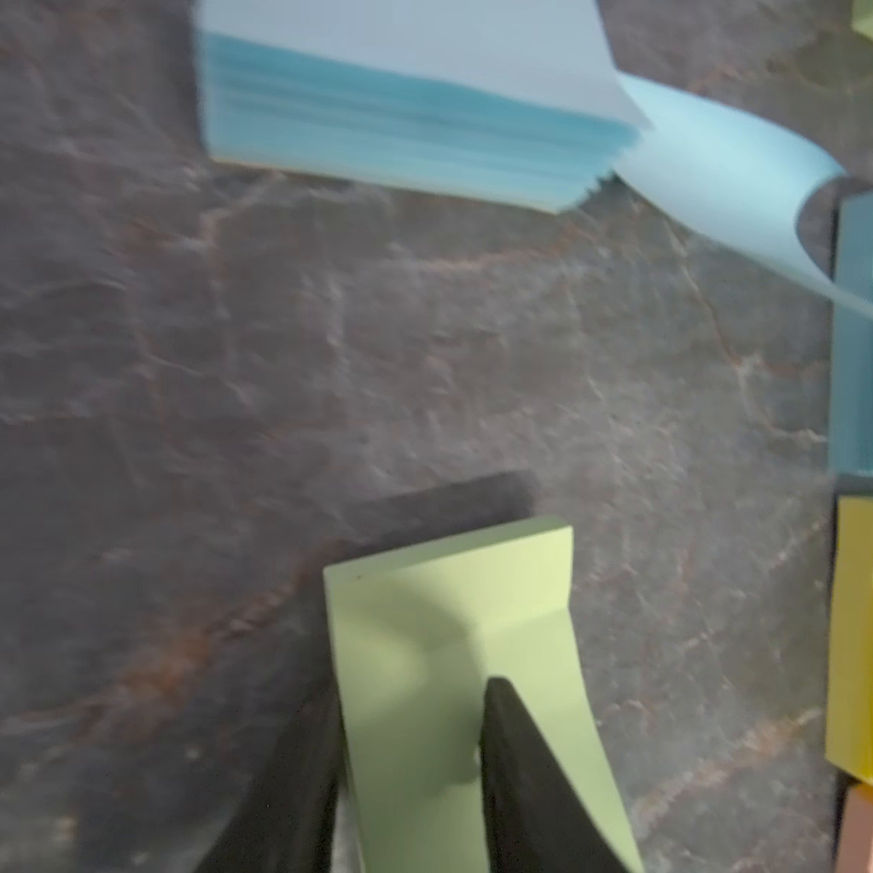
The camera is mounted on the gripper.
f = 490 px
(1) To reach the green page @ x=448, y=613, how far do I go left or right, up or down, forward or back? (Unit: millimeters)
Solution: right: 9 millimetres, up: 16 millimetres and forward: 7 millimetres
